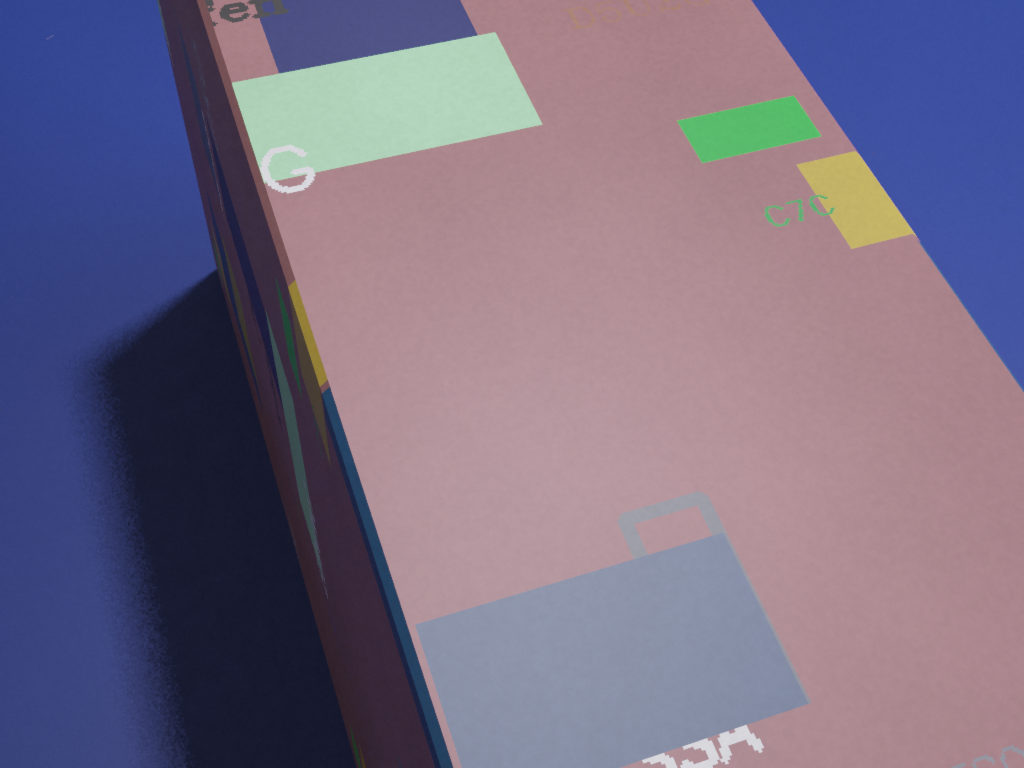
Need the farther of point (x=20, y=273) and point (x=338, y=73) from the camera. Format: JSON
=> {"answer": "point (x=20, y=273)"}
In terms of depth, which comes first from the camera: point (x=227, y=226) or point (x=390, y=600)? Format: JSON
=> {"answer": "point (x=390, y=600)"}
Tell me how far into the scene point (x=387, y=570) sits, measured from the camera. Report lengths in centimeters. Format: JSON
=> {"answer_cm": 10.4}
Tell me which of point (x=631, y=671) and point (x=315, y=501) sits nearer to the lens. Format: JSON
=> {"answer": "point (x=631, y=671)"}
